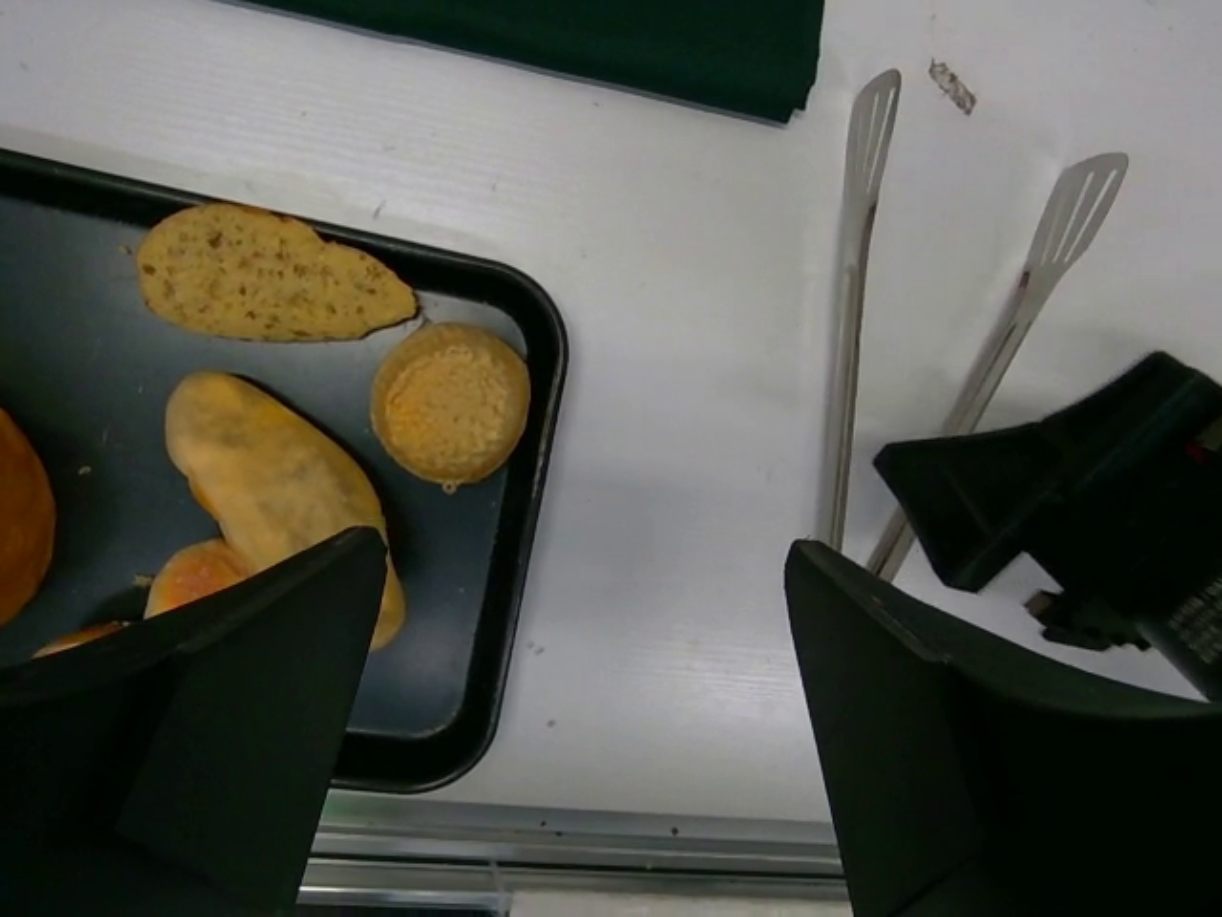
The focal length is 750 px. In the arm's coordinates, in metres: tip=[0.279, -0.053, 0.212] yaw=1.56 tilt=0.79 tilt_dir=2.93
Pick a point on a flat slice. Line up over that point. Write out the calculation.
Flat slice: pixel (268, 277)
Where the gripper would land: (514, 457)
Gap right in the picture: about -0.096 m
Gap up in the picture: about 0.073 m
Picture right, in the arm's axes = (cos(yaw), sin(yaw)) = (cos(1.56), sin(1.56)) = (0.011, 1.000)
Picture up, in the arm's axes = (-sin(yaw), cos(yaw)) = (-1.000, 0.011)
Move = gap right * picture right + gap up * picture up = -0.096 * (0.011, 1.000) + 0.073 * (-1.000, 0.011) = (-0.074, -0.095) m
Target = tip + move = (0.279, -0.053) + (-0.074, -0.095) = (0.205, -0.148) m
Distance to move = sqrt((-0.074)^2 + (-0.095)^2) = 0.120 m
Already lined up (within 0.02 m)? 0.120 >= 0.02, so no
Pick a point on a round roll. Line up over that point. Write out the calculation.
Round roll: pixel (451, 400)
Where the gripper would land: (514, 457)
Gap right in the picture: about -0.026 m
Gap up in the picture: about 0.026 m
Picture right, in the arm's axes = (cos(yaw), sin(yaw)) = (cos(1.56), sin(1.56)) = (0.011, 1.000)
Picture up, in the arm's axes = (-sin(yaw), cos(yaw)) = (-1.000, 0.011)
Move = gap right * picture right + gap up * picture up = -0.026 * (0.011, 1.000) + 0.026 * (-1.000, 0.011) = (-0.026, -0.026) m
Target = tip + move = (0.279, -0.053) + (-0.026, -0.026) = (0.253, -0.079) m
Distance to move = sqrt((-0.026)^2 + (-0.026)^2) = 0.037 m
Already lined up (within 0.02 m)? 0.037 >= 0.02, so no
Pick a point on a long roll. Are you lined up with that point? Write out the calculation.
Long roll: pixel (268, 478)
Where the gripper would land: (514, 457)
Gap right in the picture: about -0.097 m
Gap up in the picture: about -0.004 m
Picture right, in the arm's axes = (cos(yaw), sin(yaw)) = (cos(1.56), sin(1.56)) = (0.011, 1.000)
Picture up, in the arm's axes = (-sin(yaw), cos(yaw)) = (-1.000, 0.011)
Move = gap right * picture right + gap up * picture up = -0.097 * (0.011, 1.000) + (-0.004) * (-1.000, 0.011) = (0.003, -0.097) m
Target = tip + move = (0.279, -0.053) + (0.003, -0.097) = (0.282, -0.150) m
Distance to move = sqrt(0.003^2 + (-0.097)^2) = 0.097 m
Lined up (within 0.02 m)? 0.097 >= 0.02, so no
